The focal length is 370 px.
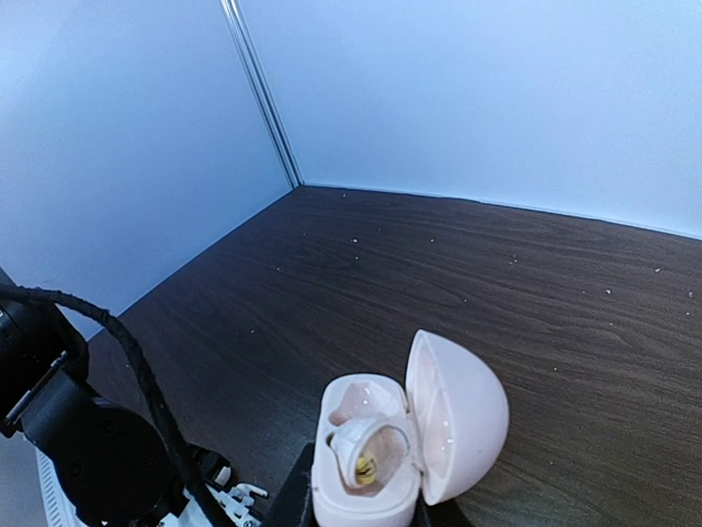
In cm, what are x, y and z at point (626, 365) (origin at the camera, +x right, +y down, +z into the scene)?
(27.0, 10.4, 29.3)

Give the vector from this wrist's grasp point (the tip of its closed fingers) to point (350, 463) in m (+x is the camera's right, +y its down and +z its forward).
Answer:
(-0.003, -0.015, -0.027)

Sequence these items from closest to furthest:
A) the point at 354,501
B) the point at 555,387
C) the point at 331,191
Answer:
the point at 354,501 → the point at 555,387 → the point at 331,191

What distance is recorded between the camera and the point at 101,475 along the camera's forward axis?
0.379ft

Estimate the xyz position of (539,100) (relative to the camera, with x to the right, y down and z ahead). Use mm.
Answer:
(278, -243, 482)

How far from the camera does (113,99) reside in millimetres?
629

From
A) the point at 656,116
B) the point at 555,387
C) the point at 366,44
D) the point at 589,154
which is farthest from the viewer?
the point at 366,44

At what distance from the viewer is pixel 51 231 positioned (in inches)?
23.20

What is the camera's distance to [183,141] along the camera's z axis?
2.542 ft

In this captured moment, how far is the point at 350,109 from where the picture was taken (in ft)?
2.443

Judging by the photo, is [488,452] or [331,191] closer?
[488,452]

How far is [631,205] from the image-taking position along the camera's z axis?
463mm

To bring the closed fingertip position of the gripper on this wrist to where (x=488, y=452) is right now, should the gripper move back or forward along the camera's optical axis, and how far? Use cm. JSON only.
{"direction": "back", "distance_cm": 2.8}

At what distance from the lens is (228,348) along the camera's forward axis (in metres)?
0.498

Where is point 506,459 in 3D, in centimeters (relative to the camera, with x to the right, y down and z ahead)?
(12.8, 16.9, 26.9)

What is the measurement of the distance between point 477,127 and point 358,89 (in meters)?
0.264

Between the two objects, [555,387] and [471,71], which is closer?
[555,387]

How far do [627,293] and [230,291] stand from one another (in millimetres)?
604

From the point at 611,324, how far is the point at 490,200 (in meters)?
0.358

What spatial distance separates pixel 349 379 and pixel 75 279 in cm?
81.9

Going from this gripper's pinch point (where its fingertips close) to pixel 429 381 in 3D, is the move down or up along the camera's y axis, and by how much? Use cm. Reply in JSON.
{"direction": "up", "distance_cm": 2.8}

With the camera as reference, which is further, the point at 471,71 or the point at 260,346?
the point at 471,71

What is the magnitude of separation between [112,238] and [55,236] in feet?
0.441

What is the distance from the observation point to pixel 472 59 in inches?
20.26

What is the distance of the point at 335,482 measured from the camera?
64 millimetres

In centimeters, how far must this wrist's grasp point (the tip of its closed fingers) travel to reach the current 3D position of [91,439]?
11.9

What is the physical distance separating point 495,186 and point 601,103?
0.247 m
